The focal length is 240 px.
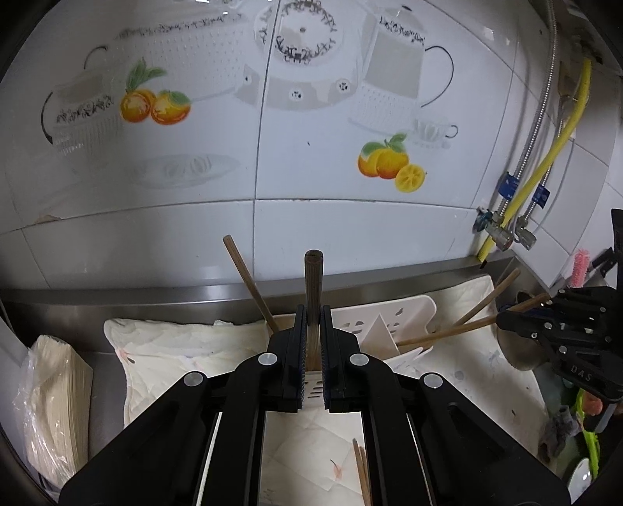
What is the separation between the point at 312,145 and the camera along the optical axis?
205 mm

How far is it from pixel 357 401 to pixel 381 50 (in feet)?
0.828

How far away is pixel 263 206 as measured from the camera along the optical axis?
231 mm

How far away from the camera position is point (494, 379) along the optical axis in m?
0.312

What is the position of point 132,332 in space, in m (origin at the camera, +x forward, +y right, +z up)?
(0.210, -0.213, -0.094)

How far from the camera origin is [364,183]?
24.8 centimetres

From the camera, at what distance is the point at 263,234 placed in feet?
0.824

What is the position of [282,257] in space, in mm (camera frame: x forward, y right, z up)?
(279, -37, -7)

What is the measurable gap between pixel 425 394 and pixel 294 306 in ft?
0.816

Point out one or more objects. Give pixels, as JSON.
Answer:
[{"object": "wooden chopstick", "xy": [314, 288]}]

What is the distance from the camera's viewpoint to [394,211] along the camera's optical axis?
0.939 feet

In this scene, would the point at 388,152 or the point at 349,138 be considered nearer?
the point at 349,138

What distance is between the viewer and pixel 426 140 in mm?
231

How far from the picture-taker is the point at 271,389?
6.5 centimetres

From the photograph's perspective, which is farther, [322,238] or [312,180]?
[322,238]

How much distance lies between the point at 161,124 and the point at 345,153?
17.2cm

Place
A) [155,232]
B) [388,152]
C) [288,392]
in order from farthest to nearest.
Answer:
[388,152]
[155,232]
[288,392]

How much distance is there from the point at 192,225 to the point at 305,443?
28.8cm
